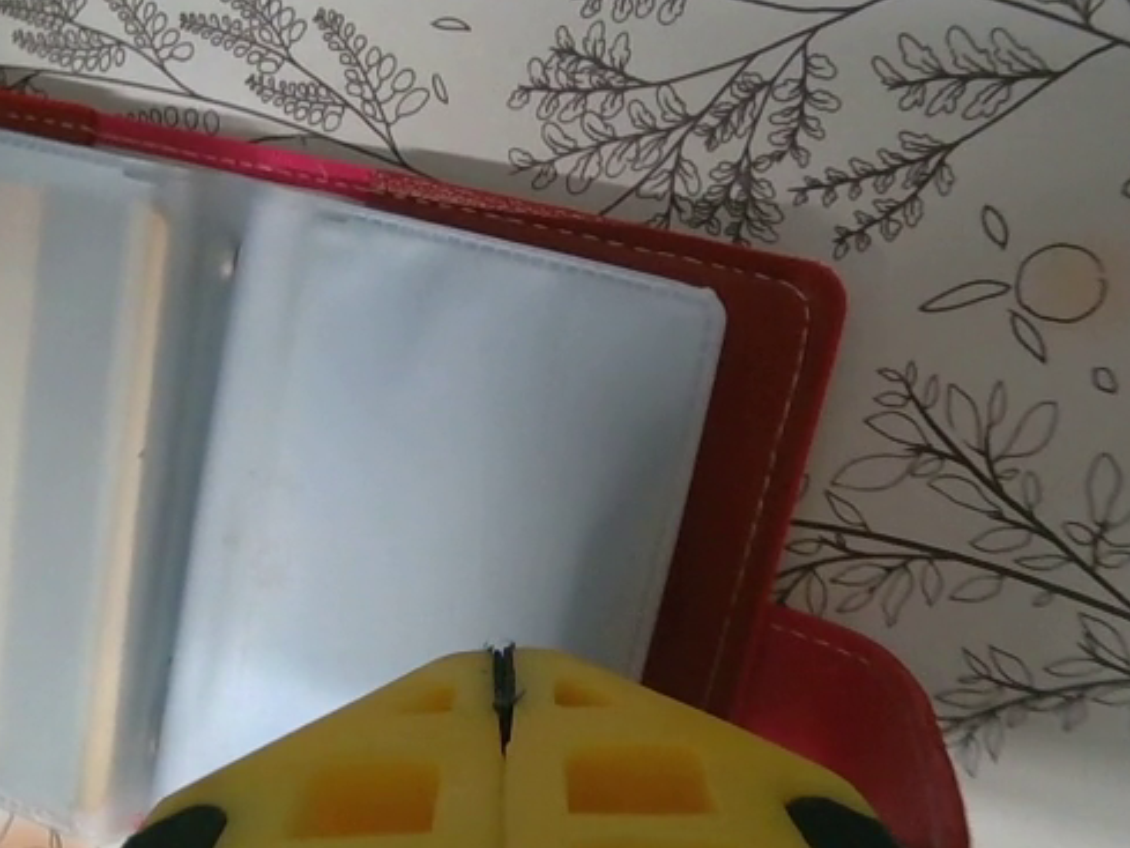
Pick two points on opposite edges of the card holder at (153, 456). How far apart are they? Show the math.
True size ≈ 9.0 cm
Edge pixels: (133, 817), (266, 184)
Size in the image = √((266 − 133)² + (817 − 184)²) = 647 px
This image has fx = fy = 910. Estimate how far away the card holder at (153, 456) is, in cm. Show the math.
Distance from the camera = focal length × true size / size in the image = 910 × 9.0 / 647 = 12.7 cm
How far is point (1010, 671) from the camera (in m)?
0.105
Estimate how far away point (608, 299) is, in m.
0.102
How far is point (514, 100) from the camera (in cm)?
11.3
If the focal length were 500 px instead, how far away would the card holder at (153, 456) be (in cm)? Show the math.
Distance from the camera = focal length × true size / size in the image = 500 × 9.0 / 647 = 7.0 cm
